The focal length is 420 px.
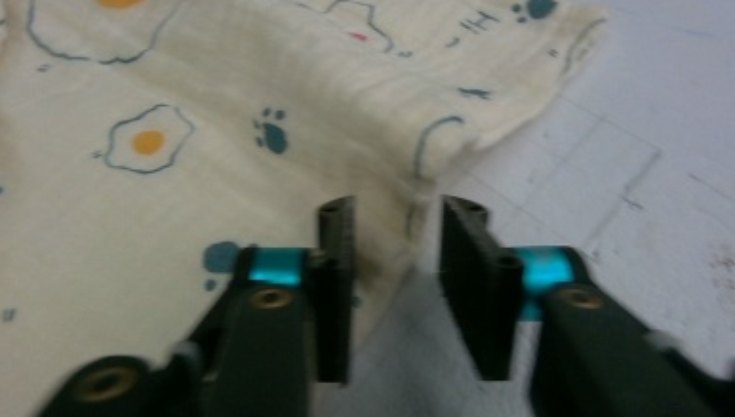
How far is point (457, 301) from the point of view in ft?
0.278

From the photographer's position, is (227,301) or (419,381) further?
(419,381)

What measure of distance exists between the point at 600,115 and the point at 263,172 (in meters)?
0.112

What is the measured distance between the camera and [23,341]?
0.292 ft

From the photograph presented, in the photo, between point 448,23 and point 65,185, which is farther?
point 448,23

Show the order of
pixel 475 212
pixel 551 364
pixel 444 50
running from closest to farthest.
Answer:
pixel 551 364 → pixel 475 212 → pixel 444 50

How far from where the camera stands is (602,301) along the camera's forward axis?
6.7cm

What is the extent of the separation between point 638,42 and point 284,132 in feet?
0.454

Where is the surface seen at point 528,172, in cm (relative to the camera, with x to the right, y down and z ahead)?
(4.9, -1.1, 12.9)

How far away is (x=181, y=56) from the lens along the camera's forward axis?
0.467 ft

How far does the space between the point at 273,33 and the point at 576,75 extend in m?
0.106

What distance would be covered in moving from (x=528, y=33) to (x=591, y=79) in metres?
0.028

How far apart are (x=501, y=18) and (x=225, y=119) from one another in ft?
0.362

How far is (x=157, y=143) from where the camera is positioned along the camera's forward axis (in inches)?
4.85

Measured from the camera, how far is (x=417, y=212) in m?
0.100

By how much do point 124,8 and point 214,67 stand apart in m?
0.057

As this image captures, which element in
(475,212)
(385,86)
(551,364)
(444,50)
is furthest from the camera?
(444,50)

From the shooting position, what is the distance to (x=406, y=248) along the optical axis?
9.8 centimetres

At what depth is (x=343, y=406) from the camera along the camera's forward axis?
95 millimetres

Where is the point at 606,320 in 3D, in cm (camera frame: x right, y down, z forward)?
(3.6, 1.7, 6.3)

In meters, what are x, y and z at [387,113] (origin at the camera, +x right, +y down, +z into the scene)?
(0.005, -0.023, 0.102)

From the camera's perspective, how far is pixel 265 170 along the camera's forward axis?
0.115 metres

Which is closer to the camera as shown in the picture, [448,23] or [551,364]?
[551,364]
